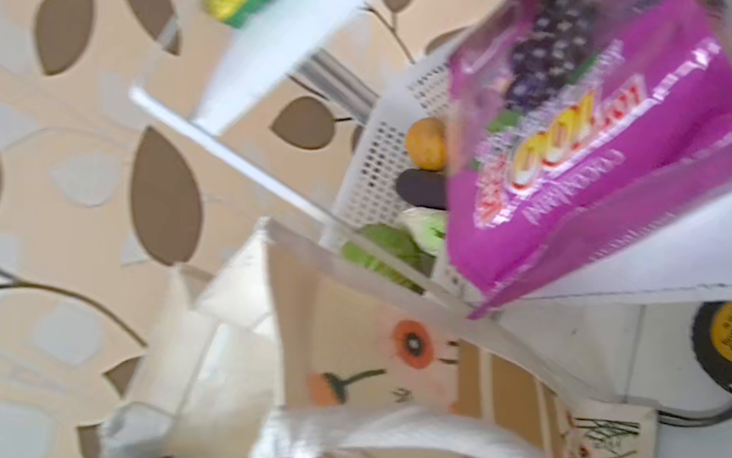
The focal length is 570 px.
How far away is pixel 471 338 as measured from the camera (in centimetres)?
31.4

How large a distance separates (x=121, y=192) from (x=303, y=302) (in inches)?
19.43

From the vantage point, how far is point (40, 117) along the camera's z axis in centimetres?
63.4

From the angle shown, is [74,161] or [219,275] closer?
[219,275]

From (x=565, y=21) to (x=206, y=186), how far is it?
0.542m

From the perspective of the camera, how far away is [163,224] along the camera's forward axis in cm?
68.2

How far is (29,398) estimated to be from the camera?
1.921 ft

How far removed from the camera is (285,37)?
0.600ft

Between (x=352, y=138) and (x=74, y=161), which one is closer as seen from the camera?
(x=74, y=161)

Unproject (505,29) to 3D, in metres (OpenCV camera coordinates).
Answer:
(0.072, -0.093, 0.289)

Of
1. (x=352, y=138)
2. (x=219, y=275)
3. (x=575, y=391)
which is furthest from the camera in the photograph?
(x=352, y=138)

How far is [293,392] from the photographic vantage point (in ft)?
0.696

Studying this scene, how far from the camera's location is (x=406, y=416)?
0.209m

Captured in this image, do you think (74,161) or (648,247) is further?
(74,161)

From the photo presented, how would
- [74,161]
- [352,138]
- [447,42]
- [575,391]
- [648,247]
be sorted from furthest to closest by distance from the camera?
1. [352,138]
2. [447,42]
3. [74,161]
4. [575,391]
5. [648,247]

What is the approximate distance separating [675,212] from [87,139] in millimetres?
612

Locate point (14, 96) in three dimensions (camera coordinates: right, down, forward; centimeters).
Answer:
(-35.5, -12.4, 62.5)

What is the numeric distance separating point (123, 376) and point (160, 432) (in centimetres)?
34.5

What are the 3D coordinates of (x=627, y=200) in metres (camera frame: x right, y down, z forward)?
(0.096, -0.010, 0.201)

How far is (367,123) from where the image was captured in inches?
30.53

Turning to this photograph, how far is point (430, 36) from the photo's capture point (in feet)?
2.298

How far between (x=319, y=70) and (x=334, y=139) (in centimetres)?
8.9

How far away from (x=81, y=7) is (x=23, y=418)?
414 mm
